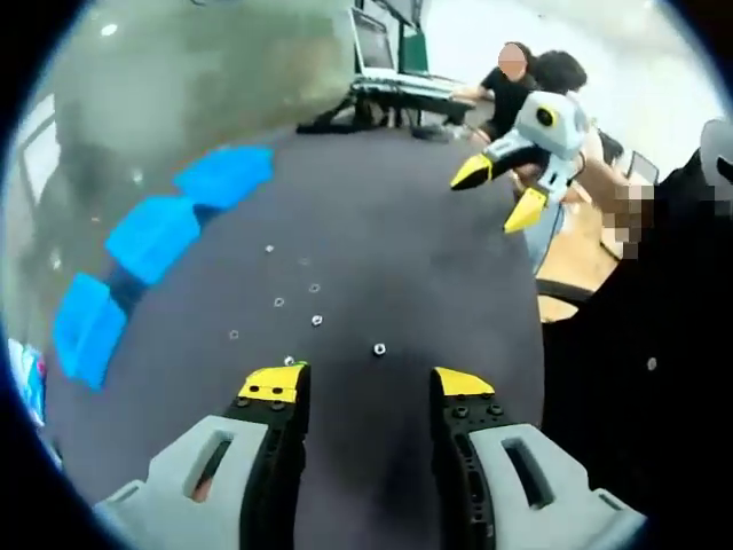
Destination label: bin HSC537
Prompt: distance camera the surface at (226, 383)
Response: Approx. 5.8 inches.

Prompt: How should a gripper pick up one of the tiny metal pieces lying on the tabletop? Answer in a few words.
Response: Pinch it gently by its outer sides.

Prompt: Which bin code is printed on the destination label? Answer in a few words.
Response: HSC537

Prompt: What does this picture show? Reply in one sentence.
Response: A wide-angle view past two gripper jaws with yellow tips shows a dark table with small metal nuts or rings scattered on it, blue containers along its left edge, another gripper at the upper right, and people in the background.

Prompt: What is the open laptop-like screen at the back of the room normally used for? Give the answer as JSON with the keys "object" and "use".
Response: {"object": "computer screen", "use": "displaying information and working with software"}

